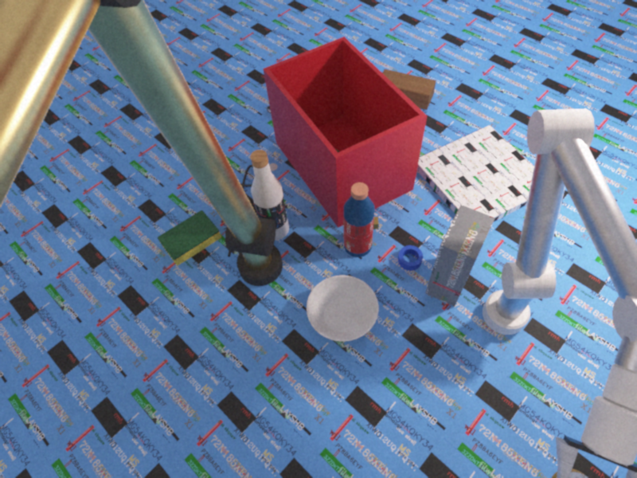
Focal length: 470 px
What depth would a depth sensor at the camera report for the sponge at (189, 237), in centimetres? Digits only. 98.9
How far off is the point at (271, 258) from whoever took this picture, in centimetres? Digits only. 94.4
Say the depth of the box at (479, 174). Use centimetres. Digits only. 105.0
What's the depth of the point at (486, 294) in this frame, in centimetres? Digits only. 91.4
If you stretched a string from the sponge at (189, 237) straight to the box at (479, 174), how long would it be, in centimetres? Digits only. 65.4
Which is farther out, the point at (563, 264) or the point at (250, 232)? point at (563, 264)
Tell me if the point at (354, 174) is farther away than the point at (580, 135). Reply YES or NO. YES.
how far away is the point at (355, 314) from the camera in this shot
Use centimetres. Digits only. 90.1
